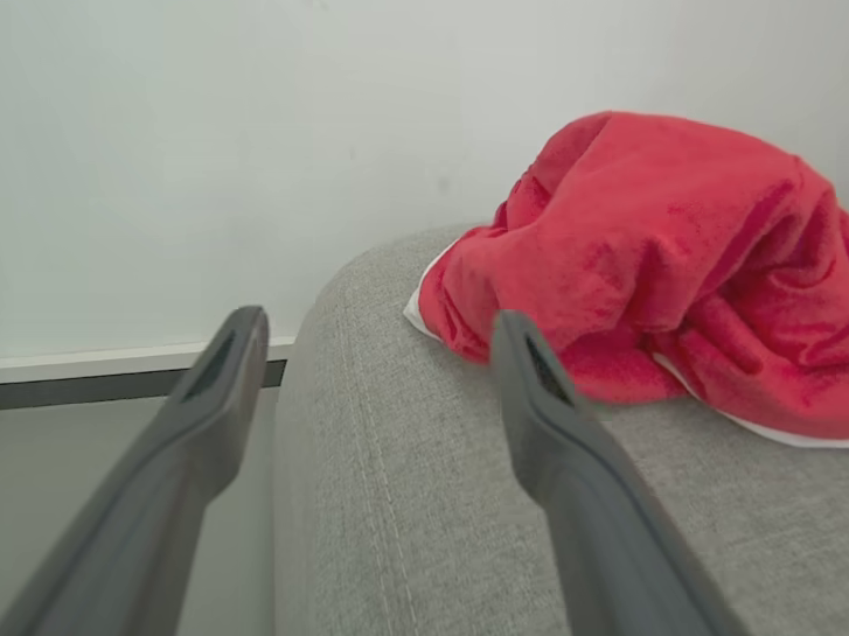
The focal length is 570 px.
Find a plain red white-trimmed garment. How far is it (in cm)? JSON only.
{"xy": [679, 266], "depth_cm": 14.7}
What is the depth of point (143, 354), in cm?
61.6
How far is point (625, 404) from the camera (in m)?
0.196
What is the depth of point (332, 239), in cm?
58.7
